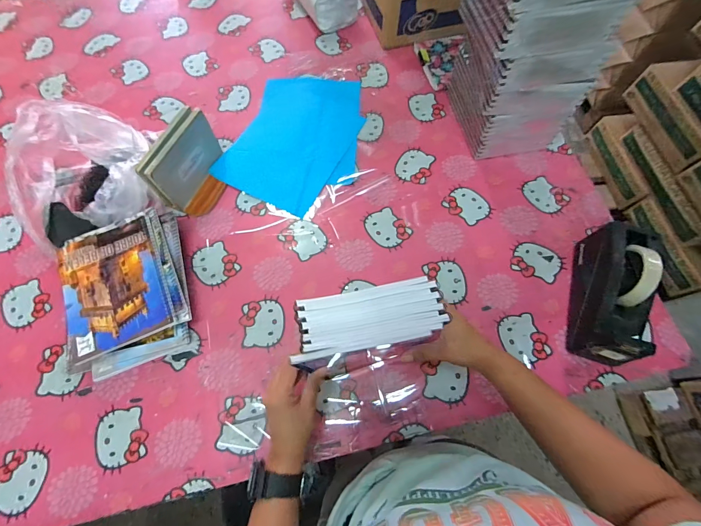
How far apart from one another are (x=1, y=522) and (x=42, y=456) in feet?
0.272

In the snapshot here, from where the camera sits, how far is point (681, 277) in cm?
126.0

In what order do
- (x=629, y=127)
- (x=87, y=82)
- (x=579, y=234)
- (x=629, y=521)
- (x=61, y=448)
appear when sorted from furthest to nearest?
1. (x=629, y=127)
2. (x=87, y=82)
3. (x=579, y=234)
4. (x=61, y=448)
5. (x=629, y=521)

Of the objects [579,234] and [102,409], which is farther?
[579,234]

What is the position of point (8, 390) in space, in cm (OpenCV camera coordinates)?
(-53.1, 19.8, 50.5)

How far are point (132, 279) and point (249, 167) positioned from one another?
0.959ft

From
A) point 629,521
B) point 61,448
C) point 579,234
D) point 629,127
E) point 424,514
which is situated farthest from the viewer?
point 629,127

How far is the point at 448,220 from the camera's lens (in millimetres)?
609

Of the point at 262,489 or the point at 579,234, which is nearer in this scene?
the point at 262,489

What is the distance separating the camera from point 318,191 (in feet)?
2.080

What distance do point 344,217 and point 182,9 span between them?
733 mm

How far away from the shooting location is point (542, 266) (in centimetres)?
57.4

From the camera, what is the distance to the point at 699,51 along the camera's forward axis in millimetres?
1060

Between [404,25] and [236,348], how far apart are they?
76.6cm

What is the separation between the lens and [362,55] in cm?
76.7

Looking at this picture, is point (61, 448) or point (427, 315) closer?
point (427, 315)

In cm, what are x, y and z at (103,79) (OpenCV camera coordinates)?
(-56.5, -41.9, 74.2)

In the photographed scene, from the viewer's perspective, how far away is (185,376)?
0.512m

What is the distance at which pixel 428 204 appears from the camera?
0.622 m

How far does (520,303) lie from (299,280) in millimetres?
379

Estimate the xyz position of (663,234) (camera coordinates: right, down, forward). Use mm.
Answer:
(1271, -116, 1321)

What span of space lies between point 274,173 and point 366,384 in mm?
429

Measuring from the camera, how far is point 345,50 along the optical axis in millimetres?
773
